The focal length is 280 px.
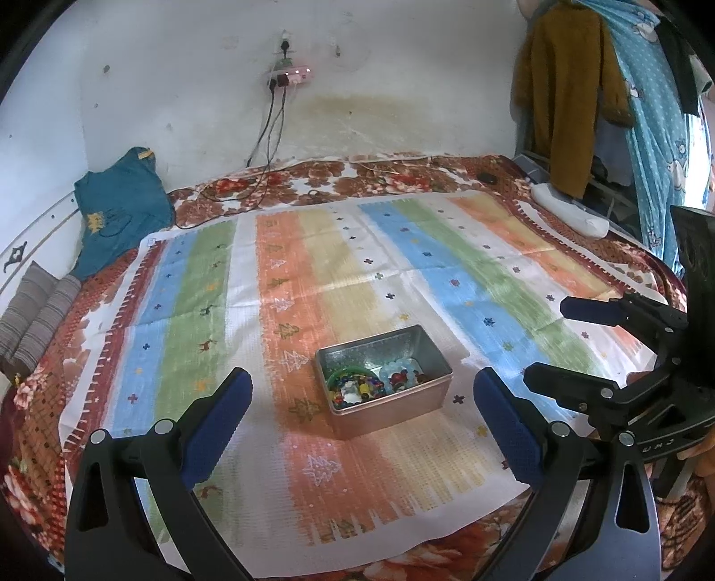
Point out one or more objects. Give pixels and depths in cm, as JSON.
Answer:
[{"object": "metal tin", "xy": [383, 380], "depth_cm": 34.7}, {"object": "striped cloth", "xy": [313, 286], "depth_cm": 51.7}]

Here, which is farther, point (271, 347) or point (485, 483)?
point (271, 347)

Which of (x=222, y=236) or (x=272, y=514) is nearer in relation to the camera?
(x=272, y=514)

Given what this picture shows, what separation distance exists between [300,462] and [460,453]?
0.18m

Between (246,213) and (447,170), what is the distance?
83.6 centimetres

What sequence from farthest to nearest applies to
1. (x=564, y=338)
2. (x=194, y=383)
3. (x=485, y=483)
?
1. (x=564, y=338)
2. (x=194, y=383)
3. (x=485, y=483)

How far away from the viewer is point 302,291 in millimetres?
506

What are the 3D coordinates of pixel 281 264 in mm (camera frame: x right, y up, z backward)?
(-174, 66, -573)

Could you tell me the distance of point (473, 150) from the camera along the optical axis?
3.844 ft

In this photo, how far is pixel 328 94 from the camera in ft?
2.86

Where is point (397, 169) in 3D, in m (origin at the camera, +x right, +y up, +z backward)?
(0.140, 0.511, -1.028)

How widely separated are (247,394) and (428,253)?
0.57m

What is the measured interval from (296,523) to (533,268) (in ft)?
2.27

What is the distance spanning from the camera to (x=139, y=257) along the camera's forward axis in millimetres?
607

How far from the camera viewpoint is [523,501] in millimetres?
192

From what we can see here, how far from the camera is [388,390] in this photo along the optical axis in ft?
1.09

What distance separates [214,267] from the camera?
1.831 ft

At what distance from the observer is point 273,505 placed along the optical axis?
20.9 centimetres
